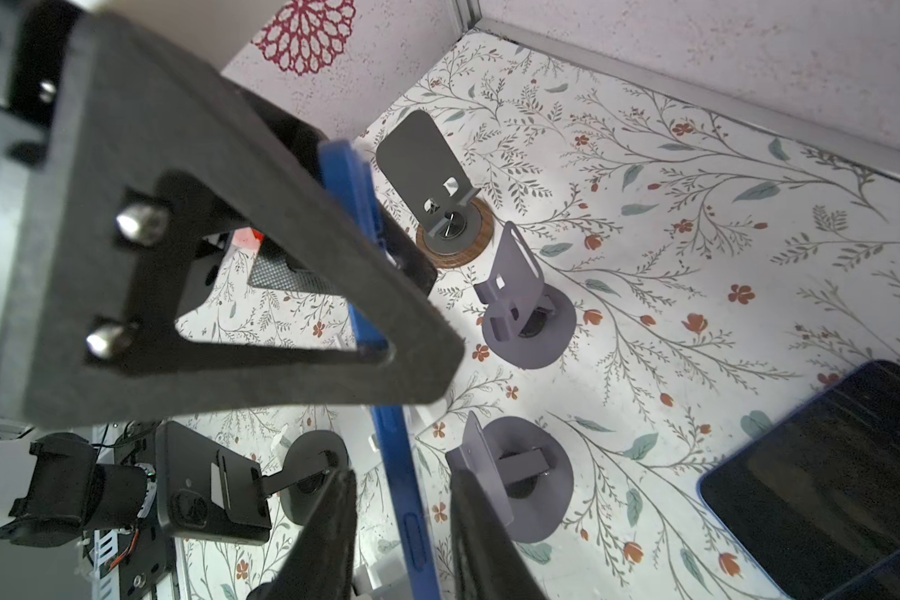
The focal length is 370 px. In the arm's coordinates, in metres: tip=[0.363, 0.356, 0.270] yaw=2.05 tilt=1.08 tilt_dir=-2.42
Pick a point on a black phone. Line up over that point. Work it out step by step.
Black phone: at (819, 496)
Where the gripper would land: (530, 513)
Gap right in the picture ≈ 0.175 m
Gap up in the picture ≈ 0.005 m
Picture right, in the arm's axes = (cos(yaw), sin(yaw)) = (cos(2.05), sin(2.05)) = (-0.461, 0.887)
Picture up, in the arm's axes = (-sin(yaw), cos(yaw)) = (-0.887, -0.461)
Move = gap right * picture right + gap up * picture up = 0.175 * (-0.461, 0.887) + 0.005 * (-0.887, -0.461) = (-0.085, 0.153) m
Target = tip + move = (0.363, 0.356) + (-0.085, 0.153) = (0.278, 0.509) m
Distance to move = sqrt((-0.085)^2 + 0.153^2) = 0.175 m
Lined up before the move (within 0.02 m)? 0.175 >= 0.02, so no
